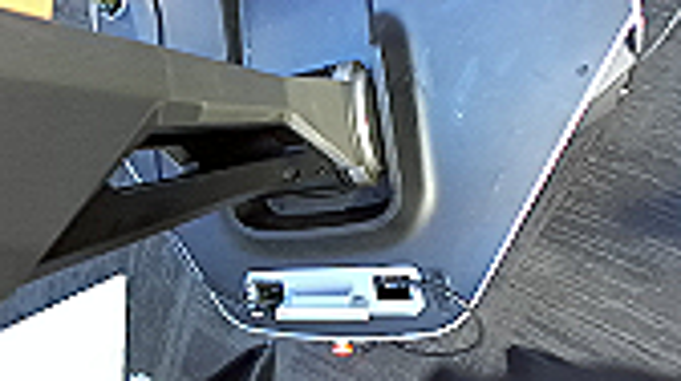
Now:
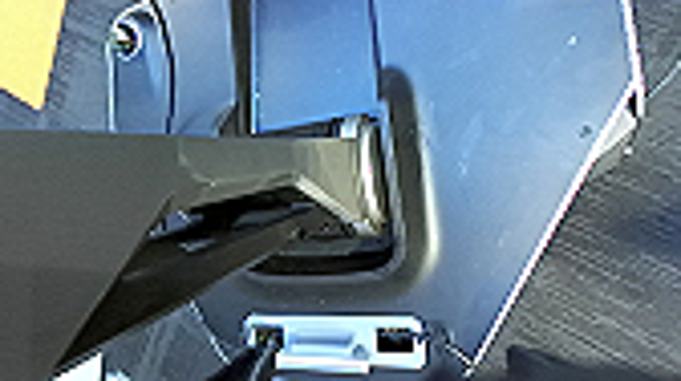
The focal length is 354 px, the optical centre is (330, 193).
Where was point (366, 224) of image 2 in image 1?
[362, 172]
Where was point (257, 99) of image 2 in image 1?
[249, 55]
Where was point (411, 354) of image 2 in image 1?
[408, 301]
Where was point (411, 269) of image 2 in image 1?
[407, 217]
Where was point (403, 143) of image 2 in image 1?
[398, 91]
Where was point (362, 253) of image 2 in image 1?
[358, 208]
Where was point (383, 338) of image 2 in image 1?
[380, 286]
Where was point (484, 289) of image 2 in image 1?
[480, 234]
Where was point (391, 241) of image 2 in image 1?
[387, 192]
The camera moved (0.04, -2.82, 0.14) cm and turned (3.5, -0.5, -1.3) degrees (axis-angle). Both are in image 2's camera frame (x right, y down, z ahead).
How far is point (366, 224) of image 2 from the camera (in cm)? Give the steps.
Match in image 1: (362, 172)
Lens distortion: small
Corrected for the turn = (362, 172) rotated by (-3.5, 0.5, 1.3) degrees = (365, 194)
Parallax in y = 194 - 224 = -30 px
Pixels from centre = 194 - 193 = 1 px
Depth = (focal length * move down - pixels from centre * move ahead) / parallax = (354 * (-2.82) - 1 * 0.14) / (-30) = (-998.28 - 0.14) / (-30) = -998.42 / (-30) = 33.3 cm
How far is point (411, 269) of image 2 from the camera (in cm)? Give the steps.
Match in image 1: (407, 217)
Lens distortion: small
Corrected for the turn = (407, 217) rotated by (-3.5, 0.5, 1.3) degrees = (410, 241)
Parallax in y = 241 - 269 = -28 px
Pixels from centre = 241 - 193 = 48 px
Depth = (focal length * move down - pixels from centre * move ahead) / parallax = (354 * (-2.82) - 48 * 0.14) / (-28) = (-998.28 - 6.72) / (-28) = -1005 / (-28) = 35.9 cm
